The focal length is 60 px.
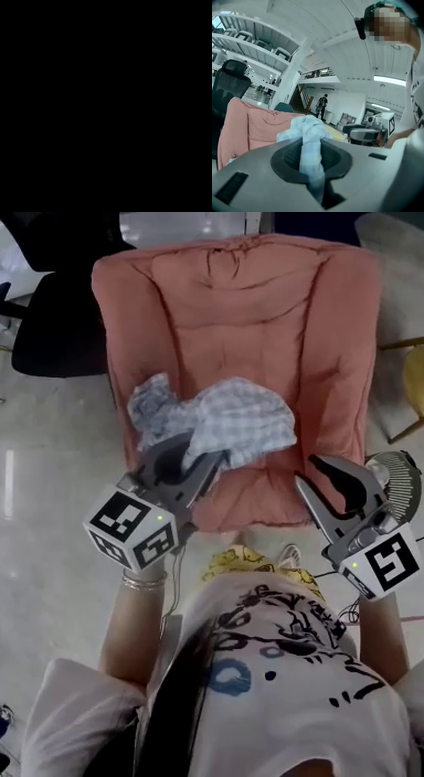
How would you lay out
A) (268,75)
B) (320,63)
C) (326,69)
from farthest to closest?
(320,63), (268,75), (326,69)

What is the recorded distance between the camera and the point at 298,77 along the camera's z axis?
329.8 cm

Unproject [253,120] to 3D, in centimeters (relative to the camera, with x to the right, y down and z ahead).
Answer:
(-38.5, 9.1, 25.3)

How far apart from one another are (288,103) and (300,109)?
115.3 centimetres

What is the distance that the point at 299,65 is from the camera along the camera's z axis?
4.258 ft

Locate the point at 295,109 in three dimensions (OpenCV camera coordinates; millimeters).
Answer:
(-1423, 202, 3850)

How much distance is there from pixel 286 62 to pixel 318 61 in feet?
25.657

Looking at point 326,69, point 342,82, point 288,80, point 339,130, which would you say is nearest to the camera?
point 288,80

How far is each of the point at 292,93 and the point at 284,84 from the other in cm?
215.1

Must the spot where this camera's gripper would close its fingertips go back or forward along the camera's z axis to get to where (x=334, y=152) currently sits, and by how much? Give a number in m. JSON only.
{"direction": "back", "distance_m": 0.040}

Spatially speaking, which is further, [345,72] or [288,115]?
[345,72]

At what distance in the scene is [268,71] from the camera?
485.5 cm

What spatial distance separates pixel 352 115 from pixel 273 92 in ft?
12.810

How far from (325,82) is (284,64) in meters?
3.328

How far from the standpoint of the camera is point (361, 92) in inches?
138.18

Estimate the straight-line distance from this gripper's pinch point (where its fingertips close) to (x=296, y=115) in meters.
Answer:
0.518

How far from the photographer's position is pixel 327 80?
380.5 centimetres

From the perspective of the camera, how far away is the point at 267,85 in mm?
662

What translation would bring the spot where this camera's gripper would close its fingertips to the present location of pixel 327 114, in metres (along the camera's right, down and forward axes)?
(0.666, 0.568, 4.263)

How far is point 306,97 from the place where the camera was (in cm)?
491.6

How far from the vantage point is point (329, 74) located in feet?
13.575

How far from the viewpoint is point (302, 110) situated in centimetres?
431.7

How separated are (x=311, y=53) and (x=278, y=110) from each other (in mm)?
7391

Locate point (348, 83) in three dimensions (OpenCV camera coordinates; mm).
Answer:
(1642, -1208, 3185)

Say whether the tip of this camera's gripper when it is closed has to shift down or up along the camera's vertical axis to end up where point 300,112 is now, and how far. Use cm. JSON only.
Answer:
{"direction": "down", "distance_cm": 34.6}

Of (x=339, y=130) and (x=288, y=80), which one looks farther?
(x=339, y=130)
